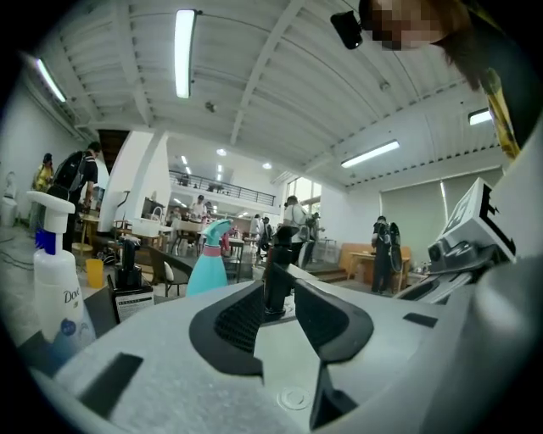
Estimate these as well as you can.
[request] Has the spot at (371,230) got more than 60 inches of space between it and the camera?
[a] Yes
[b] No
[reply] a
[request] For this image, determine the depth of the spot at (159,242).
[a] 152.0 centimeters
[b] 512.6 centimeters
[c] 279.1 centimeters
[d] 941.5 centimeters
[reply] a
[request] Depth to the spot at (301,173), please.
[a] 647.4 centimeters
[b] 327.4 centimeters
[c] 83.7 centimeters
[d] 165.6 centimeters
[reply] b
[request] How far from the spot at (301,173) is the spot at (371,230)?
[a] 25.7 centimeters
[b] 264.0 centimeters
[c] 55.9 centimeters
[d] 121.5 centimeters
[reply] b
